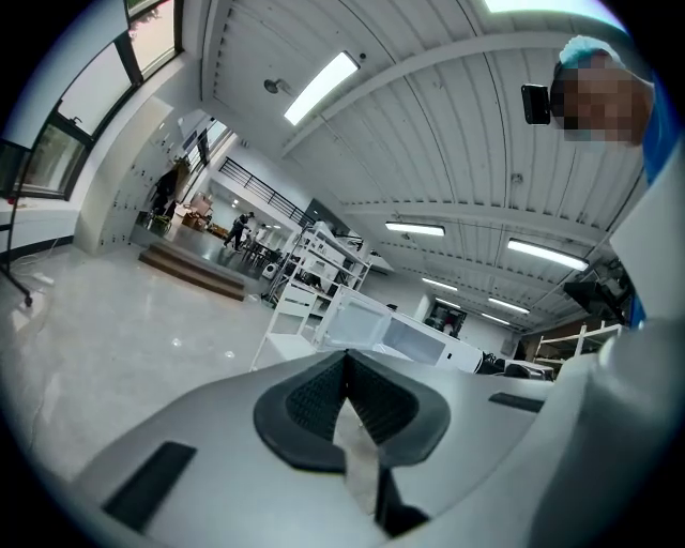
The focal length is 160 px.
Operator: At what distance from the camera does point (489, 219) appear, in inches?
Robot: 68.4 inches
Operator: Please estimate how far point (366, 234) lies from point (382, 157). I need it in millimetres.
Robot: 2620 millimetres
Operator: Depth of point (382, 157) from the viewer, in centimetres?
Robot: 204.3 centimetres
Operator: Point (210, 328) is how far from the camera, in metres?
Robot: 1.398 metres
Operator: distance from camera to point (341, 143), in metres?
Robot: 2.081 metres
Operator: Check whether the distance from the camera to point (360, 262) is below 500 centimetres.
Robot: yep
